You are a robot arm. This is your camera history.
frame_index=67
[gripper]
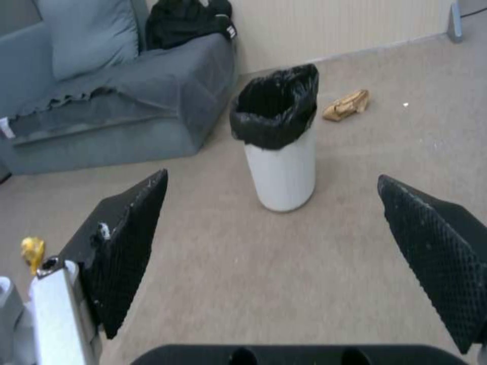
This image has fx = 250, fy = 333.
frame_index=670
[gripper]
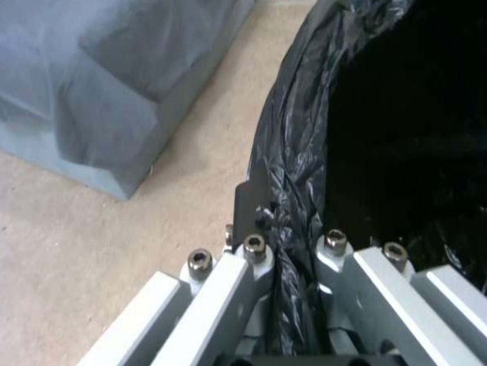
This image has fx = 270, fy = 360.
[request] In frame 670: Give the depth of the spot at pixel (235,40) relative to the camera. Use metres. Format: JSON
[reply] {"result_m": 0.906}
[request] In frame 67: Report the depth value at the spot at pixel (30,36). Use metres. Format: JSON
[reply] {"result_m": 1.533}
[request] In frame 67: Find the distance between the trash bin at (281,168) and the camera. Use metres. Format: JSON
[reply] {"result_m": 0.676}
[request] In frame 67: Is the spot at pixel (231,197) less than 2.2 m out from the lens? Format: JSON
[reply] {"result": true}
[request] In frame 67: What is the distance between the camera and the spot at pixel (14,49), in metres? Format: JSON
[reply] {"result_m": 1.471}
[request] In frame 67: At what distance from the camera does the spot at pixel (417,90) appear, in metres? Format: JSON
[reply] {"result_m": 1.006}
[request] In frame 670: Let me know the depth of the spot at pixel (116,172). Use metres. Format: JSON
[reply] {"result_m": 0.567}
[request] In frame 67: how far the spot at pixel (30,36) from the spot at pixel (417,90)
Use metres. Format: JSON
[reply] {"result_m": 2.149}
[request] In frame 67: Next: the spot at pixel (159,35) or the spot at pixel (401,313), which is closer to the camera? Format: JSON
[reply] {"result": "spot at pixel (401,313)"}
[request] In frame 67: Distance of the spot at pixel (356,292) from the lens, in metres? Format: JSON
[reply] {"result_m": 0.542}
